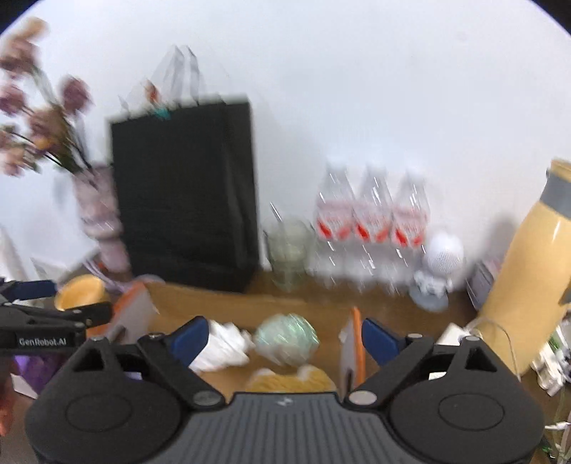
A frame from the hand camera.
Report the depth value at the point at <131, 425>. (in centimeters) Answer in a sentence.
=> The point at <131, 425> is at a depth of 4 centimeters.
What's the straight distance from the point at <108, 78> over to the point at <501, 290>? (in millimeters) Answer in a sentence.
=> The vector from the point at <108, 78> to the point at <501, 290> has a length of 840 millimeters.
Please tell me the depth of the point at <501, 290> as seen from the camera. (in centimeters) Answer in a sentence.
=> The point at <501, 290> is at a depth of 29 centimeters.
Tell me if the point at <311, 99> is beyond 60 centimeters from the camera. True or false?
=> False
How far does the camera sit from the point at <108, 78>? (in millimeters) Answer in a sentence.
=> The z-distance from the camera to the point at <108, 78> is 389 millimeters.
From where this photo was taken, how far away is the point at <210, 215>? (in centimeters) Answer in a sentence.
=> In this image, the depth of the point at <210, 215> is roughly 38 centimeters.
